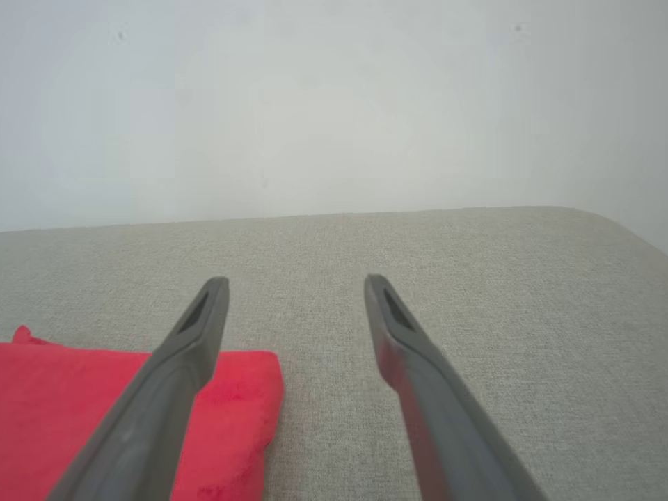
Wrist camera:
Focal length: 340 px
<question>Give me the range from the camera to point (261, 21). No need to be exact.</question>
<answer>48 cm</answer>
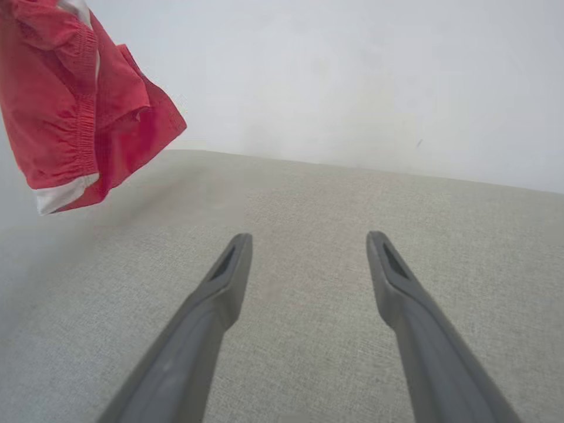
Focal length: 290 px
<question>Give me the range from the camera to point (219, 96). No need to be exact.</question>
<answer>72 cm</answer>
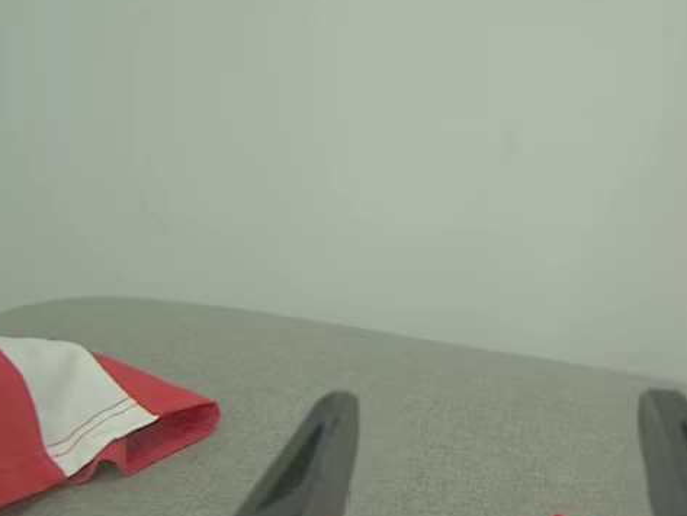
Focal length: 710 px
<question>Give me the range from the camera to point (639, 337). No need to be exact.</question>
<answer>63 cm</answer>
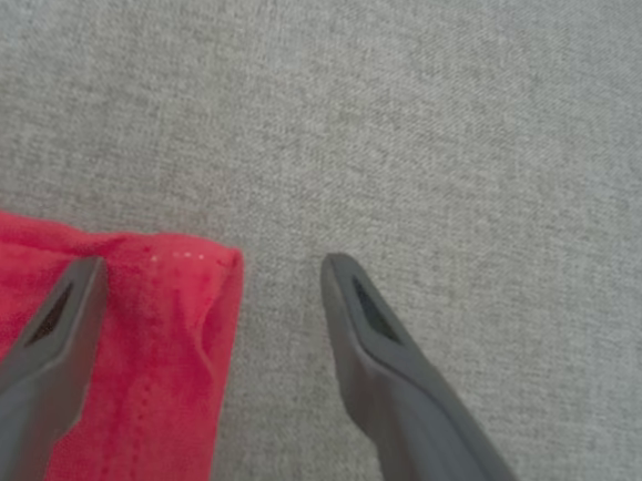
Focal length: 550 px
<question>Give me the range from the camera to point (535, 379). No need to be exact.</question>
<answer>13 cm</answer>
